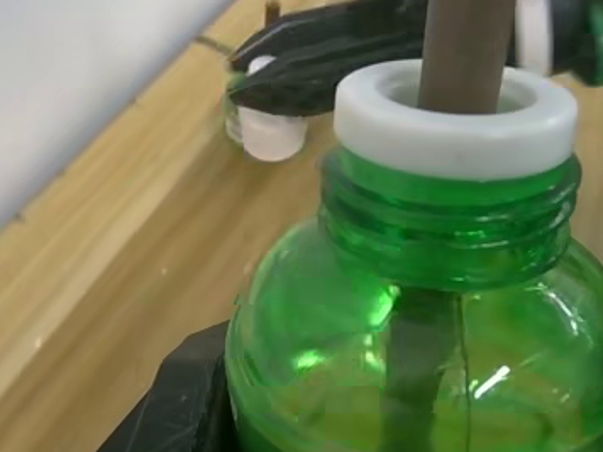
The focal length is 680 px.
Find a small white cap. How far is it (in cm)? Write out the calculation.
Position in the image: (524, 141)
Opposite edges: (336, 111), (574, 132)
Size in the image = sqrt((574 - 336)**2 + (132 - 111)**2) = 239 px
Physical size ~ 2.2 cm
Depth = focal length * physical size / size in the image = 680 * 2.2 / 239 = 6.3 cm
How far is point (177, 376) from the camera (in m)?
0.075
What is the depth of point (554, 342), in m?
0.065
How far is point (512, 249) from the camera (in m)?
0.062
